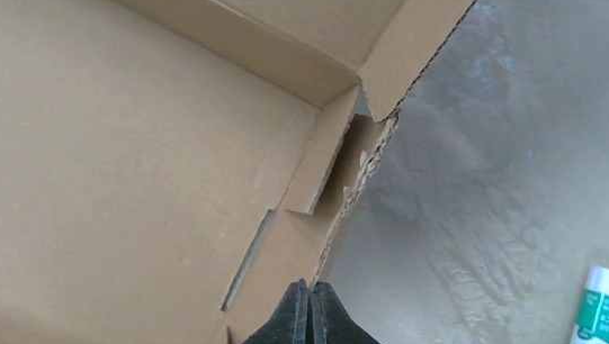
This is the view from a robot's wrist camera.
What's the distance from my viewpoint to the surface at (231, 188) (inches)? 10.0
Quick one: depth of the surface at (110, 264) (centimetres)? 24.9
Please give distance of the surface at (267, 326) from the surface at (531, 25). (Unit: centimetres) 23.5
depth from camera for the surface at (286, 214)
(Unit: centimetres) 23.8
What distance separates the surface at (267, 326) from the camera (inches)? 4.0
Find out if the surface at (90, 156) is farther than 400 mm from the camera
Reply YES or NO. NO
